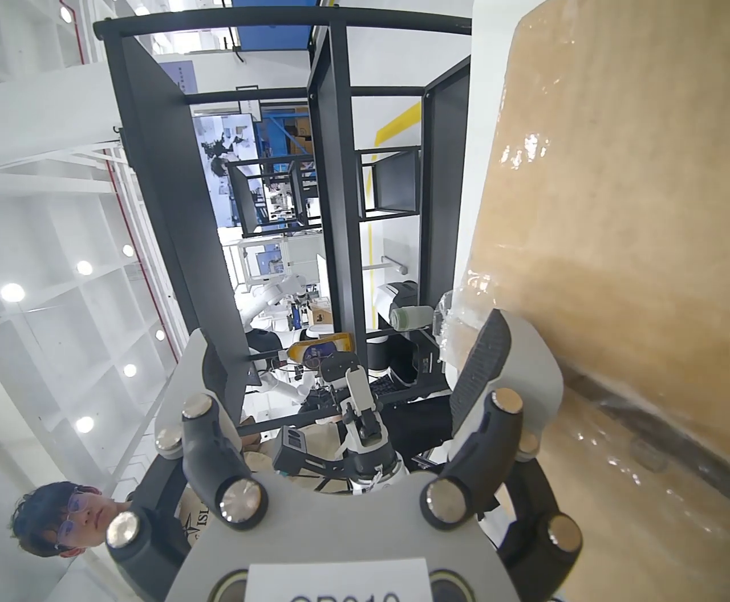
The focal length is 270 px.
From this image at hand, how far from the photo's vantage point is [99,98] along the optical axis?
2.503 m

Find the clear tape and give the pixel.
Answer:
[450, 320]

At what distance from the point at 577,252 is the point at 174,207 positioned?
60.0 cm

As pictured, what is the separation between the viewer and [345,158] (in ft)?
1.547

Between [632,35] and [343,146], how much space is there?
454mm

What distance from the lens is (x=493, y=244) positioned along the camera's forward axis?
0.118 m

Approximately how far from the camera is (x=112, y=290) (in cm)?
387.9

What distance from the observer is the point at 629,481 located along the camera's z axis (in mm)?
78

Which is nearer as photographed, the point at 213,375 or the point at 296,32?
the point at 213,375

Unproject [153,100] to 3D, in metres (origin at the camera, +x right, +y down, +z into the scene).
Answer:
(-0.360, -0.346, 0.454)

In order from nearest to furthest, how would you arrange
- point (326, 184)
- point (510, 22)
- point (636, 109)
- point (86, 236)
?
1. point (636, 109)
2. point (510, 22)
3. point (326, 184)
4. point (86, 236)

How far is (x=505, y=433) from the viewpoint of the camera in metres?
0.068

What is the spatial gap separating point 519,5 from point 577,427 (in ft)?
1.289

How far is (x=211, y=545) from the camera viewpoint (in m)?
0.050

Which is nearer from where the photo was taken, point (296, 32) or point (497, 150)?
point (497, 150)

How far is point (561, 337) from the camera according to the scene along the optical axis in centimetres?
9.4

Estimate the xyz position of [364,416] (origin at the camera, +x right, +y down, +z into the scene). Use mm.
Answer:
(5, 129, 298)

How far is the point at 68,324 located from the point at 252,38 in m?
4.038
